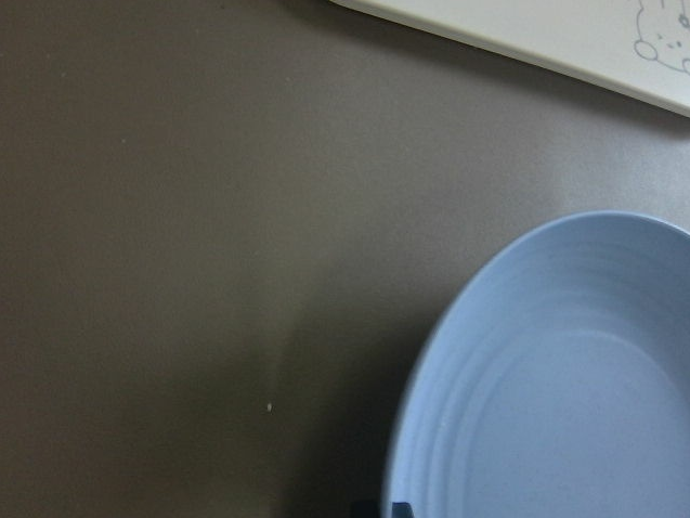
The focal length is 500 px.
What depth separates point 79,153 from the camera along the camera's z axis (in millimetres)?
168

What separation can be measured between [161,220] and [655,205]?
9.84 inches

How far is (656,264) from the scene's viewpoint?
20.9 cm

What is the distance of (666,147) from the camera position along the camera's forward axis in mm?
282

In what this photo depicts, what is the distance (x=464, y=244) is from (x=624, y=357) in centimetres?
8.4

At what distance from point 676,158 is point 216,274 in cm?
26.3

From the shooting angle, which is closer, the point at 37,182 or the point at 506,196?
the point at 37,182

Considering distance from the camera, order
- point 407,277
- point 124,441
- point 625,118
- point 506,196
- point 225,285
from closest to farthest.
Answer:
point 124,441, point 225,285, point 407,277, point 506,196, point 625,118

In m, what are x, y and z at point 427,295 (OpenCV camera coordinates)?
(0.034, 0.015, 0.207)

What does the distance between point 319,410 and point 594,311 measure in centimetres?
12.1

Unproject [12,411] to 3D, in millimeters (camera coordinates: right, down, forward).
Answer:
(-98, 45, 147)

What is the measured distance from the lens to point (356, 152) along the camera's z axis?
208mm

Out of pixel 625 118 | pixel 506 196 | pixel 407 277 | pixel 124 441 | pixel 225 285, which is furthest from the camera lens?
pixel 625 118

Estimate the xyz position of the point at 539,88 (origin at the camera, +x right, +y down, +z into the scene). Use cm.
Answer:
(9.8, -8.6, 25.4)

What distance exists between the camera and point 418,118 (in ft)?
0.732

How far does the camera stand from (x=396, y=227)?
0.208m

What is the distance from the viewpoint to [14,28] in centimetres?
16.8

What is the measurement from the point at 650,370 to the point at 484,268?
111 mm

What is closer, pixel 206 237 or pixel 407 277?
pixel 206 237

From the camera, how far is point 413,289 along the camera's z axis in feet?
0.672

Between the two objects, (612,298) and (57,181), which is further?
(612,298)

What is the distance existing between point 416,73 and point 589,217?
0.098 m

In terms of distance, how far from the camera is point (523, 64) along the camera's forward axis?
0.254 metres
